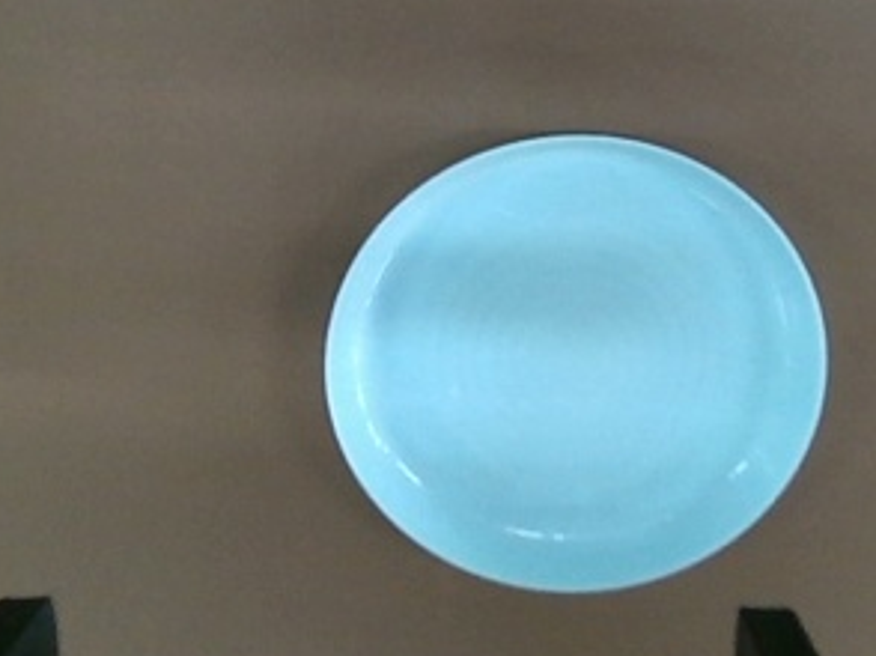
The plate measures 18 centimeters across.
